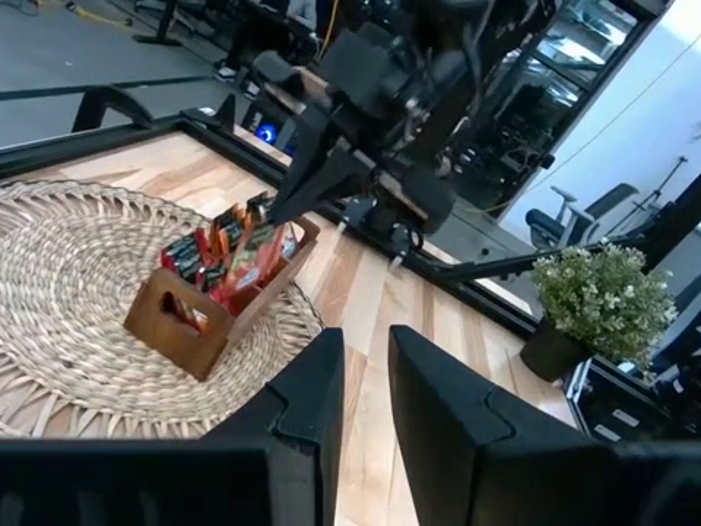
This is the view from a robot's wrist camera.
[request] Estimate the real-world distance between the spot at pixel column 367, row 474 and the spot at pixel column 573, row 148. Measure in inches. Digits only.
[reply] 166.8
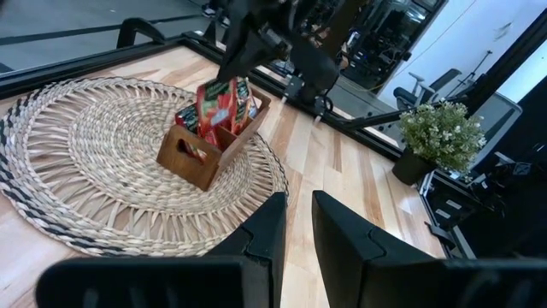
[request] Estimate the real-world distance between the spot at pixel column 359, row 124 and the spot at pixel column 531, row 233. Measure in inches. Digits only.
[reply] 81.7
